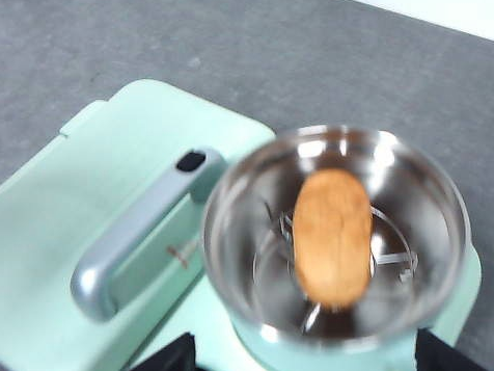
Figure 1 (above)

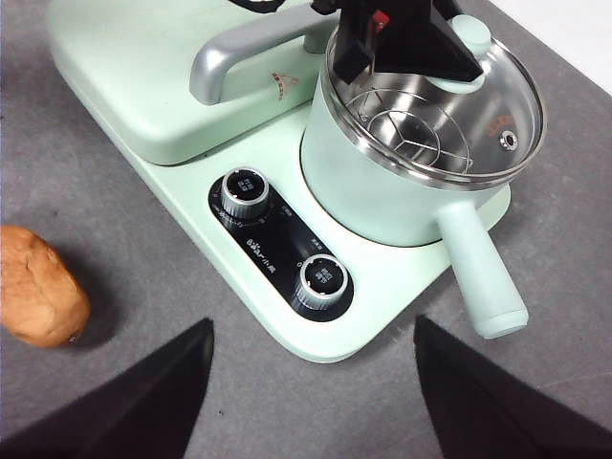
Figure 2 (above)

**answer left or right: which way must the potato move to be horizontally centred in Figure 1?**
Left.

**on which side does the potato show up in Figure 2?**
Left.

